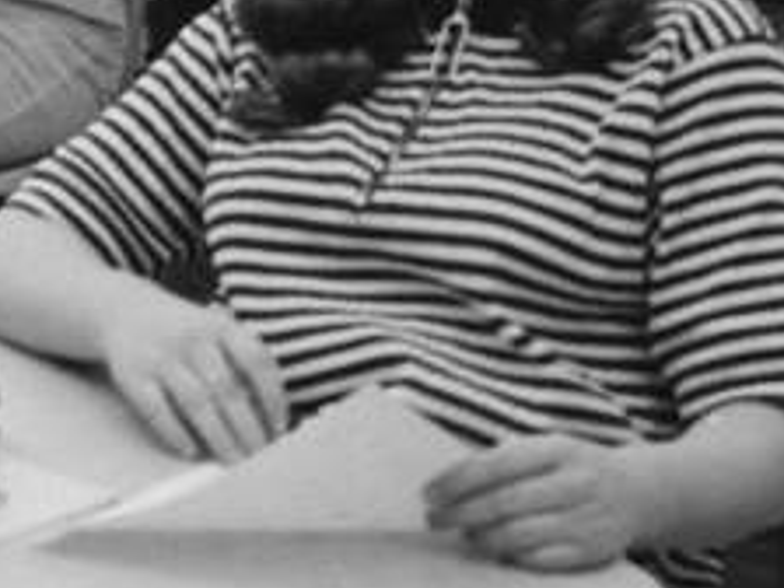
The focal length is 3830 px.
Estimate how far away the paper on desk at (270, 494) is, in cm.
193.5
